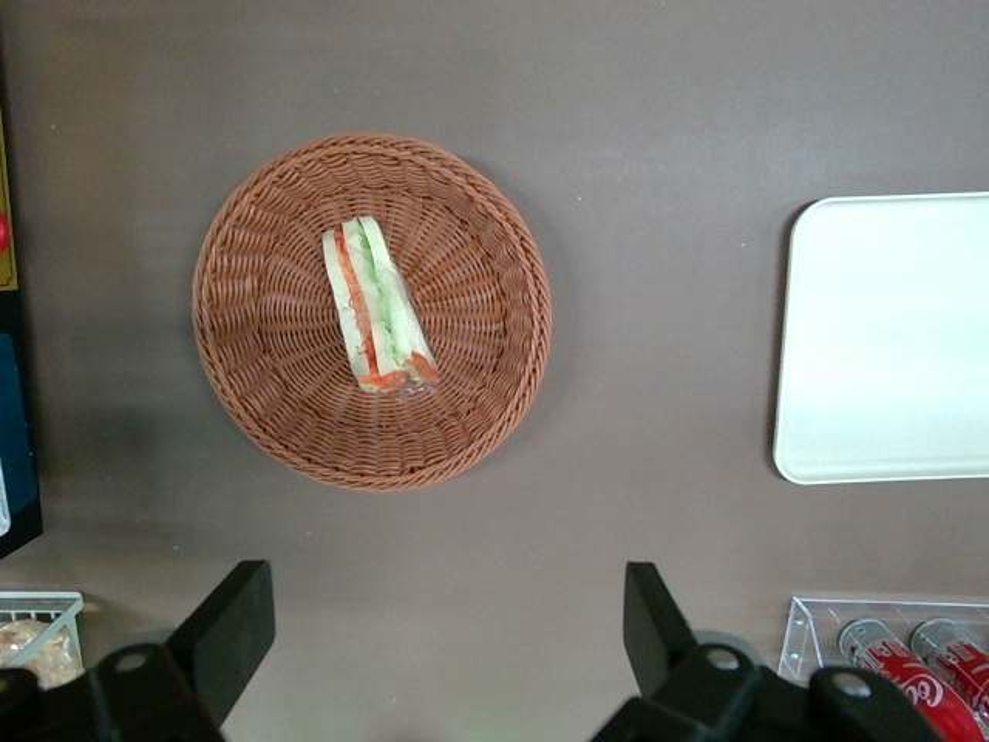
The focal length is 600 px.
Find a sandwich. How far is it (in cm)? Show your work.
Location: (376, 305)
Edges: (340, 321), (408, 295)
Size in pixels = √((408 - 340)² + (321 - 295)²) = 73 px
Physical size ≈ 5.4 cm
Distance from the camera = focal length · physical size / size in pixels = 600 · 5.4 / 73 = 44.4 cm
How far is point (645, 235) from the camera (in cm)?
52.6
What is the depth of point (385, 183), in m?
0.499
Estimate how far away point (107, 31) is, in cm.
48.4
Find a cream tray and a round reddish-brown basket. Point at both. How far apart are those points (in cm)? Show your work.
Cream tray: at (889, 334), depth ≈ 54.6 cm
Round reddish-brown basket: at (265, 388), depth ≈ 53.2 cm
Difference in the image plane ≈ 56.8 cm
Depth difference = 54.6 - 53.2 = 1.4 cm
Total distance = √(difference in the image plane² + depth difference²) = √(56.8² + 1.4²) = 56.8 cm
